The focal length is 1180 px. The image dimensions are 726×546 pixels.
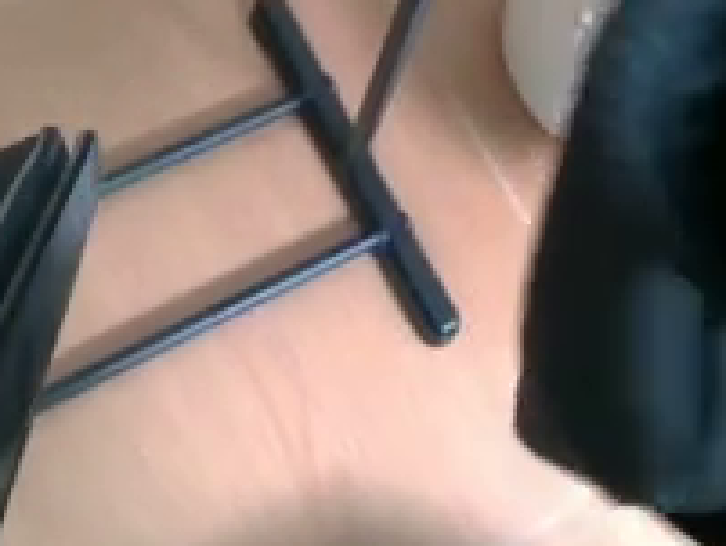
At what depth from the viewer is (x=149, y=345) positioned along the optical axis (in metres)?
1.11

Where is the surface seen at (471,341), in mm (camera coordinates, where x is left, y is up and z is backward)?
(-108, -66, -1167)

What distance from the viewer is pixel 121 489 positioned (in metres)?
1.09

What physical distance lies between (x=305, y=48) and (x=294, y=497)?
441mm

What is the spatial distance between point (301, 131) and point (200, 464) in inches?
13.41

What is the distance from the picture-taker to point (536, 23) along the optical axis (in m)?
1.10

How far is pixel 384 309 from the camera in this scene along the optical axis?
1.17 m

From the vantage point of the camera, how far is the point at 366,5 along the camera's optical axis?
4.075 ft

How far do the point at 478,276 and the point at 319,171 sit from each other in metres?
0.19

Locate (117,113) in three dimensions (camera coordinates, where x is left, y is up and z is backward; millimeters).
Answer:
(239, 157, -1168)

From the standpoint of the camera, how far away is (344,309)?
45.74 inches

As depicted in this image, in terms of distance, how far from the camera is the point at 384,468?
112.6 centimetres

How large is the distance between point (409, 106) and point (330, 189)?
4.98 inches

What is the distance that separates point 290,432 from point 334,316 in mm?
119

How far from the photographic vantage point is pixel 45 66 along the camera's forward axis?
3.839ft

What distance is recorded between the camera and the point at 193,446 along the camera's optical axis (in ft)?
3.64

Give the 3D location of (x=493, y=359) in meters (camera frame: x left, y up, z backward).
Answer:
(-0.129, -0.084, -1.164)
